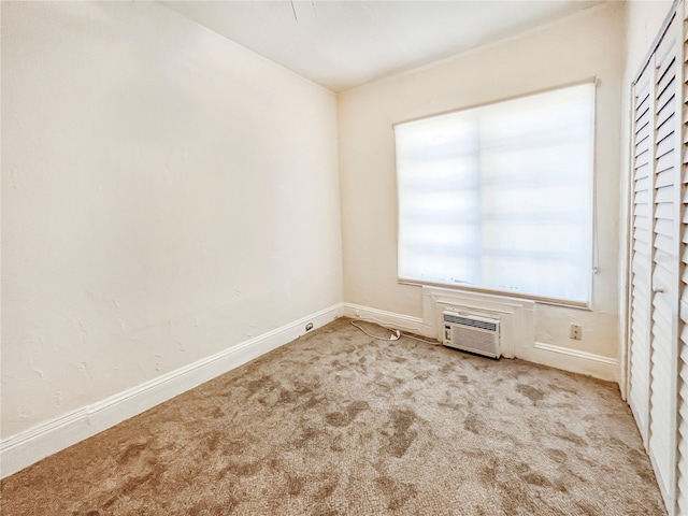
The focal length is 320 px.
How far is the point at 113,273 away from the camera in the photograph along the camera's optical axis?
1889mm

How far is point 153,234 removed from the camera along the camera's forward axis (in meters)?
2.06

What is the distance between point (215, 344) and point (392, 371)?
1.39m

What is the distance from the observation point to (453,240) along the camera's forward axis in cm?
291

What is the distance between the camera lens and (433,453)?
1602mm

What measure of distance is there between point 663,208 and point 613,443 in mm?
1204

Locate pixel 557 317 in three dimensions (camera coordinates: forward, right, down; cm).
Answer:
(243, 163, 46)

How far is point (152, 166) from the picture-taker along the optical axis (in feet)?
6.72

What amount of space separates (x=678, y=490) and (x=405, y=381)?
1403 millimetres

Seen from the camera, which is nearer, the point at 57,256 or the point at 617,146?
the point at 57,256

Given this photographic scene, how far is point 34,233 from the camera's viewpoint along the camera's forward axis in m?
1.61

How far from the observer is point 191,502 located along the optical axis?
1.36 meters

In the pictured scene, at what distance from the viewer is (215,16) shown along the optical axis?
2164 millimetres

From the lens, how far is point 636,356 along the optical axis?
1.75m

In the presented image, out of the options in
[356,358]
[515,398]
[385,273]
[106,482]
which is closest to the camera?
[106,482]

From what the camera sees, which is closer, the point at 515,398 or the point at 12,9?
the point at 12,9

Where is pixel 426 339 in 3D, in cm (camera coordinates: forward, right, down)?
(306, 79, 78)

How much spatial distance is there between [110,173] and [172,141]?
0.46 meters

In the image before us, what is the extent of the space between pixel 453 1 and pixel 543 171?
4.35ft

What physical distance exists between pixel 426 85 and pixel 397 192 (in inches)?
39.3

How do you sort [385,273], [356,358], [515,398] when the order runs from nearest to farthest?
[515,398] < [356,358] < [385,273]

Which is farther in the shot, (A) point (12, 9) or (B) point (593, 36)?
(B) point (593, 36)

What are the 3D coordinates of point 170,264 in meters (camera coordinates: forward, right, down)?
(2.16, -1.18, 0.05)
